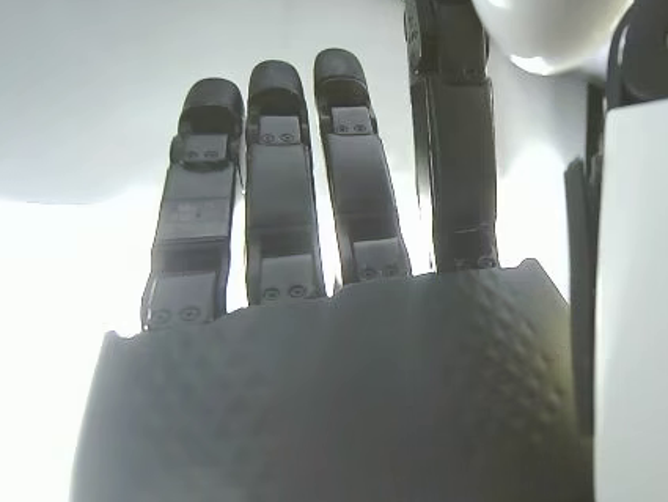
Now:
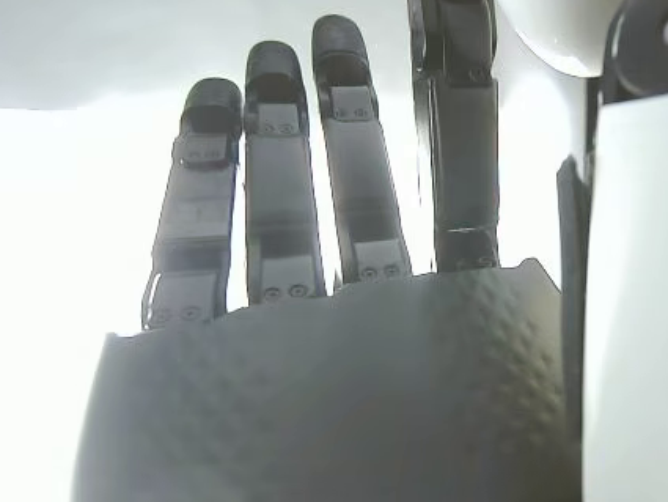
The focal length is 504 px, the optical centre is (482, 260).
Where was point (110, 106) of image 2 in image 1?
[128, 198]
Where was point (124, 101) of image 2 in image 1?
[141, 193]
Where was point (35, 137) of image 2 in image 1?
[53, 232]
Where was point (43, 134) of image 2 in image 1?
[61, 228]
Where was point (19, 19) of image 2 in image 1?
[44, 119]
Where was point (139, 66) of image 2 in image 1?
[157, 159]
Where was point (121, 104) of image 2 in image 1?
[138, 196]
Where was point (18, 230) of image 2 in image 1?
[32, 322]
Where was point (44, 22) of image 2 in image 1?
[68, 121]
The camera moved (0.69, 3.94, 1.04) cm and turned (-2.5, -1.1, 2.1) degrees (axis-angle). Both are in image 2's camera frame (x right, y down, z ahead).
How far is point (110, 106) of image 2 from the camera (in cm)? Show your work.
In image 1: (128, 198)
Lens distortion: too large to triangulate
Depth by eye ≈ 23.2 cm
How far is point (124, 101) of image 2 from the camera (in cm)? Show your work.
In image 1: (141, 193)
Lens distortion: too large to triangulate
Depth by eye ≈ 23.6 cm
